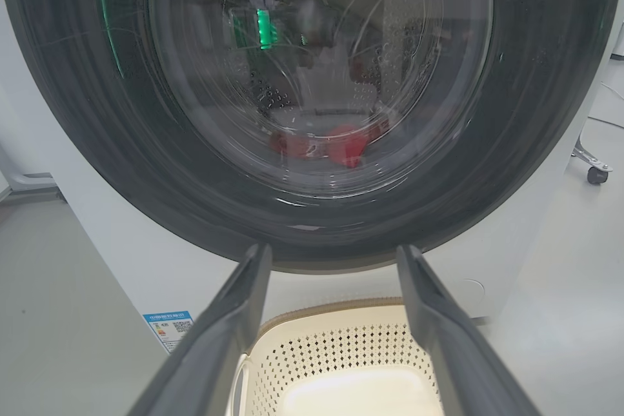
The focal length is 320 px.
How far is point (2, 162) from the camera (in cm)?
90.7
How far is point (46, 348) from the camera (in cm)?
56.2
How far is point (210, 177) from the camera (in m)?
0.319
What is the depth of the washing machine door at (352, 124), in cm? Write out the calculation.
Real size ≈ 45.4 cm
Edge pixels: (60, 124), (569, 124)
Size in pixels = 569 - 60 = 509 px
Distance = focal length · real size / size in pixels = 320 · 45.4 / 509 = 28.5 cm
